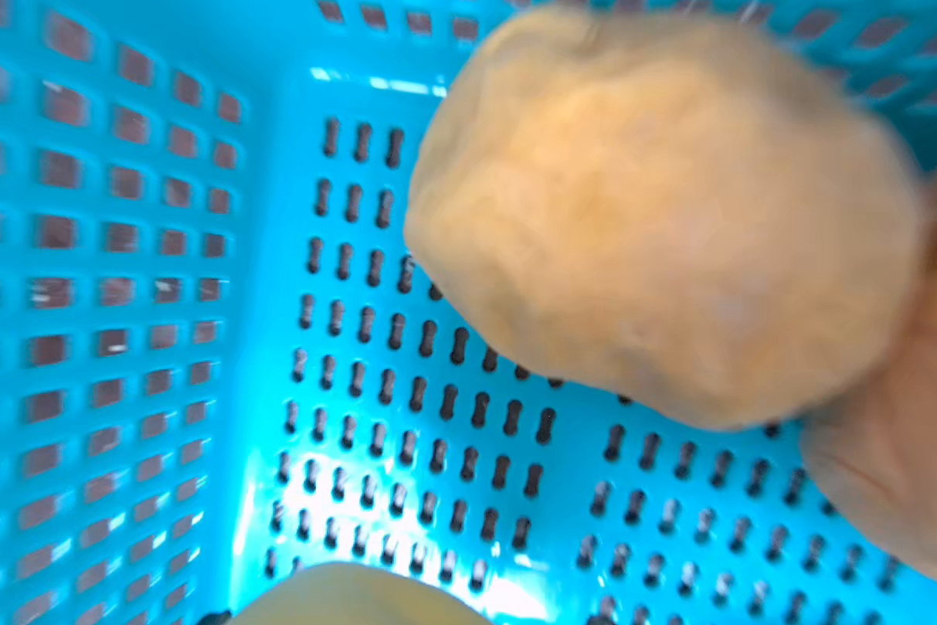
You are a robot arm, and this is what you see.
What is the longest measurement of the pale yellow potato at pixel (665, 220)? A rough figure will do. 8 centimeters.
Tell me how far into the scene the pale yellow potato at pixel (665, 220) sits, measured from the camera. A rough figure will do. 8 centimeters.
